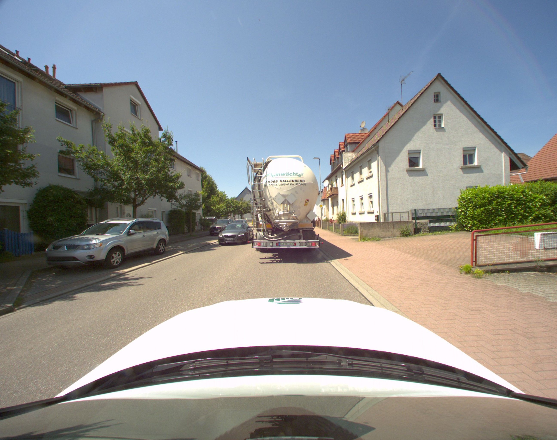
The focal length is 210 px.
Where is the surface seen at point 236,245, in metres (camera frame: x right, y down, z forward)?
(-2.77, 1.57, 12.50)

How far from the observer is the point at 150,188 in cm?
1055

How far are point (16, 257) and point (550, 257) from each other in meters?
16.8

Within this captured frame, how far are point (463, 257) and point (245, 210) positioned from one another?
114ft

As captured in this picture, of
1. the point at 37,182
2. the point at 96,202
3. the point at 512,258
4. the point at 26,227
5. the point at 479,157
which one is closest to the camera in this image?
the point at 512,258

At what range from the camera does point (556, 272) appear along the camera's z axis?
4597 mm

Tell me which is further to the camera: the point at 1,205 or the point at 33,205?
the point at 33,205

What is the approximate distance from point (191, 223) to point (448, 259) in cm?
2252

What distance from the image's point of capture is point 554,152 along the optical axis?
2099 cm

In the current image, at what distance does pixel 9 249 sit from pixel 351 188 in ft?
76.5

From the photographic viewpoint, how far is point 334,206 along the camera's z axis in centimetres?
3028

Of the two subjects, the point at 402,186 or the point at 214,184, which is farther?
the point at 214,184

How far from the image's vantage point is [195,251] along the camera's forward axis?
11067 millimetres

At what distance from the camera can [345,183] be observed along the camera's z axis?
24.2 m

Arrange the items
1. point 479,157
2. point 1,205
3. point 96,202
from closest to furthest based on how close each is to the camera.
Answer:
point 1,205
point 96,202
point 479,157

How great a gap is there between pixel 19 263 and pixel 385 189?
19237 millimetres

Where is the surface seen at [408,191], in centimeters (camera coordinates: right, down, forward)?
(931, -196, 1543)

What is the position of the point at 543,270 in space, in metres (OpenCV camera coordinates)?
(5.87, 1.14, 4.68)

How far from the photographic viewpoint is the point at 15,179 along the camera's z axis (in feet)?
16.9

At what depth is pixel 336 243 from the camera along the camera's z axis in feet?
38.2

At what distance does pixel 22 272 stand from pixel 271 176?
792cm

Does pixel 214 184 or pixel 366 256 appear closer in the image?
pixel 366 256

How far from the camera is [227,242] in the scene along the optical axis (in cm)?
1331
